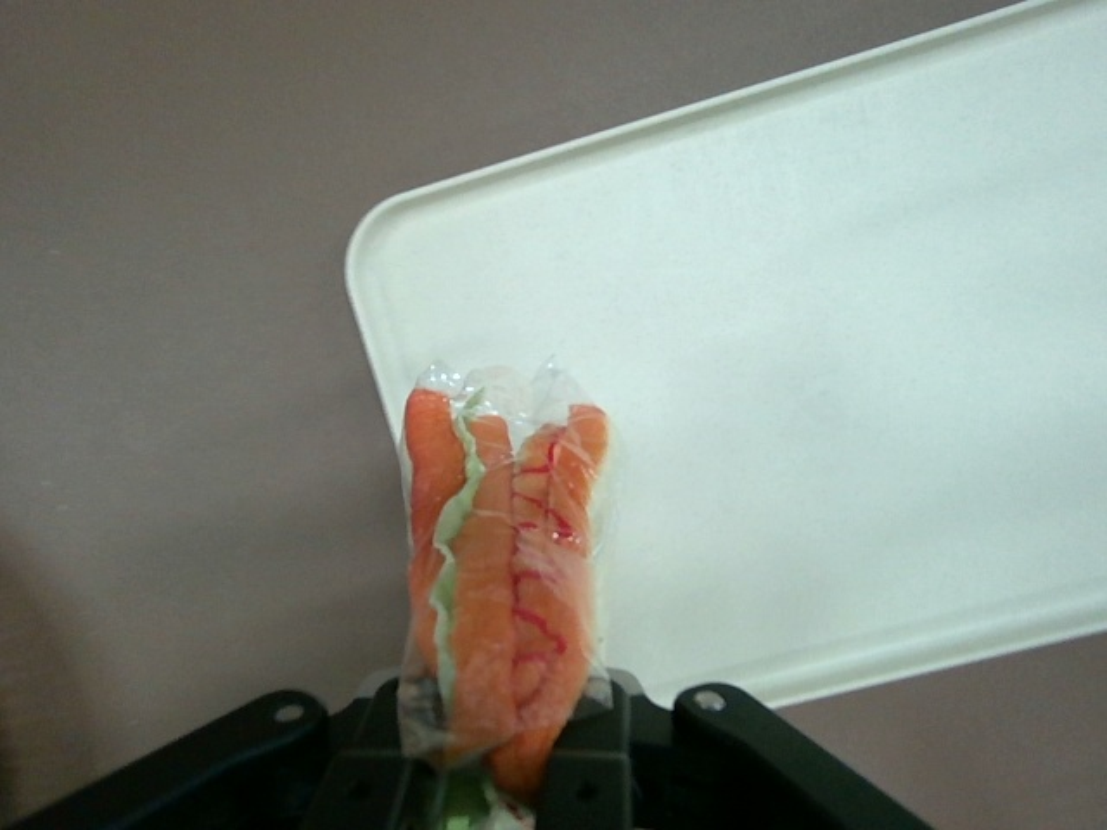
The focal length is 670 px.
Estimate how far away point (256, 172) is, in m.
0.30
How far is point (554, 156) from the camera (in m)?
0.29
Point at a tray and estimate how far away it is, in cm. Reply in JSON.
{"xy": [820, 280], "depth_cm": 29.3}
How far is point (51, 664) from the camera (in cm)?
33.5
